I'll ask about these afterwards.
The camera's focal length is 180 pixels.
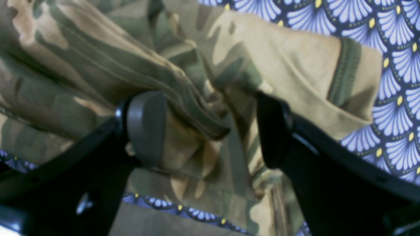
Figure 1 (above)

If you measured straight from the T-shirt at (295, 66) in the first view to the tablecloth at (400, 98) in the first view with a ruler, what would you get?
Roughly 91 millimetres.
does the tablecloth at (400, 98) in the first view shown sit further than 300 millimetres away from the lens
Nope.
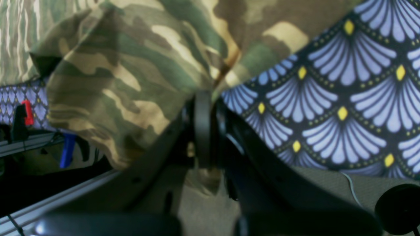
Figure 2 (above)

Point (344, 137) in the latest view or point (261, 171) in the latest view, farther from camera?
Point (344, 137) in the latest view is farther.
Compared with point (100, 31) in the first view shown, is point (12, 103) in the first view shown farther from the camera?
Yep.
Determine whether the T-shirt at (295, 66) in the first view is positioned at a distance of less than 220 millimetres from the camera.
Yep.
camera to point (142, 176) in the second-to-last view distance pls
Roughly 137 millimetres.
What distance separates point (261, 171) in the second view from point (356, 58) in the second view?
Around 72 millimetres.
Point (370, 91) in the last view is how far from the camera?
82 millimetres from the camera.
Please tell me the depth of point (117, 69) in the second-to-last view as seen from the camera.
I'd say 95 millimetres.
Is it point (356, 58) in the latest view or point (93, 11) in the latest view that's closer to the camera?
Point (356, 58) in the latest view, I think.
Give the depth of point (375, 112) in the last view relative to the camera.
82 millimetres from the camera.
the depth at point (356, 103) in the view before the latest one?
Around 102 millimetres.
